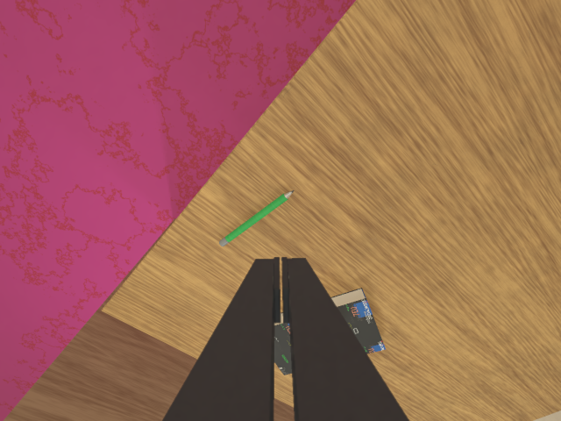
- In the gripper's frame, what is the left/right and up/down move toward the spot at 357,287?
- 14.4 cm right, then 24.5 cm down.
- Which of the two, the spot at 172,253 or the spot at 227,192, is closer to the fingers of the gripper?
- The spot at 227,192.
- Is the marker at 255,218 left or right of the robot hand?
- Left.
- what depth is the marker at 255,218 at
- 36.3 cm.
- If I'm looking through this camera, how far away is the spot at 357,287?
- 43.8 cm.
